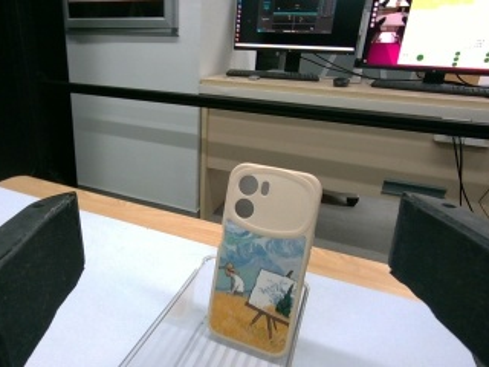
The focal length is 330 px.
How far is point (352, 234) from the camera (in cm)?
173.5
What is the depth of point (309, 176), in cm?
27.4
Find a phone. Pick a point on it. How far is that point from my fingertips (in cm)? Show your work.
Where the fingertips would meet: at (231, 202), depth: about 11.2 cm
Phone: at (272, 202), depth: about 28.6 cm
Ahead = object depth - fingertip depth = 28.6 - 11.2 = 17.4 cm
Right of the fingertips: about 4.9 cm
Down from the fingertips: about 1.0 cm
Distance = sqrt(ahead^2 + right^2 + down^2) = sqrt(17.4^2 + 4.9^2 + 1.0^2) = 18.1 cm
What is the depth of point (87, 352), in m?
0.30
